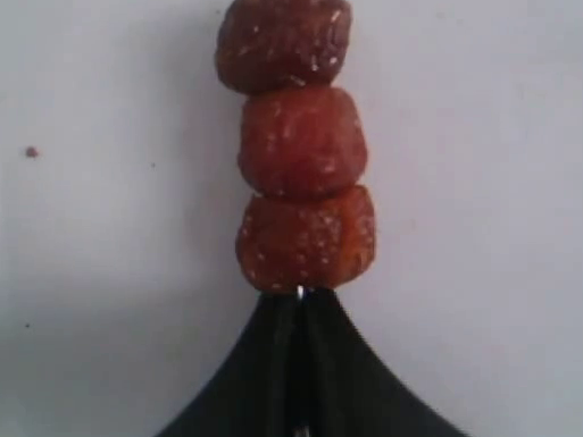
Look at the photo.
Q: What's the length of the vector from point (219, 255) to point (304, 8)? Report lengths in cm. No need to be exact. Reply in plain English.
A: Straight-line distance, point (219, 255) to point (304, 8): 6 cm.
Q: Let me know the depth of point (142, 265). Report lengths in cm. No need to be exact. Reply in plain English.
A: The scene depth at point (142, 265) is 14 cm.
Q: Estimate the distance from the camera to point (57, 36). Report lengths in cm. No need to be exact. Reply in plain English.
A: The scene depth at point (57, 36) is 14 cm.
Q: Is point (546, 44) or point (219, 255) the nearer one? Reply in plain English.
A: Of point (546, 44) and point (219, 255), the one in front from the camera's view is point (546, 44).
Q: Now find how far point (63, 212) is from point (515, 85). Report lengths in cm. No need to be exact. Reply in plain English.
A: The distance from point (515, 85) to point (63, 212) is 11 cm.
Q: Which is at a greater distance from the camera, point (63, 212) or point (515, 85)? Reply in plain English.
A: Comparing point (63, 212) with point (515, 85), the object at greater depth is point (63, 212).
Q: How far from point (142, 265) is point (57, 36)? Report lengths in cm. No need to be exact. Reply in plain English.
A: The Euclidean distance from point (57, 36) to point (142, 265) measures 6 cm.
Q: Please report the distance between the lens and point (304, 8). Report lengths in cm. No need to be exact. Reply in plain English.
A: The estimated depth of point (304, 8) from the camera is 10 cm.
